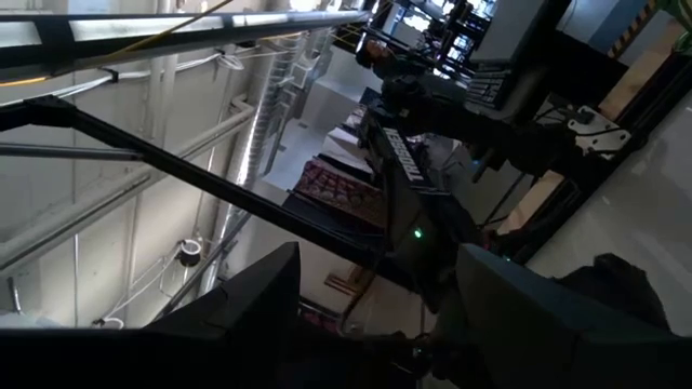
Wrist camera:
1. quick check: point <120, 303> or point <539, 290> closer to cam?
Between point <120, 303> and point <539, 290>, the lens is nearest to point <539, 290>.
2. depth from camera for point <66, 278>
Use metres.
Relative to the camera, point <66, 278> sits at a depth of 2.85 meters.
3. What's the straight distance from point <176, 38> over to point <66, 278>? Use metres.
Measured point to point, point <176, 38> and point <66, 278> are 2.28 meters apart.
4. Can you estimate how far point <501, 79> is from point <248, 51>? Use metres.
As the crow flies, point <248, 51> to point <501, 79> is 3.84 meters.
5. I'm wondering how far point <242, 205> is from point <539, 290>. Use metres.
From point <539, 290> to point <242, 205> it is 0.73 meters.
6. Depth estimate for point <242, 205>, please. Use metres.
From the viewpoint of this photo, point <242, 205> is 0.75 meters away.
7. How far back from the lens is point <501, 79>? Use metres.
The estimated depth of point <501, 79> from the camera is 1.03 meters.
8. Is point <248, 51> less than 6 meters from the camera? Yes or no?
Yes
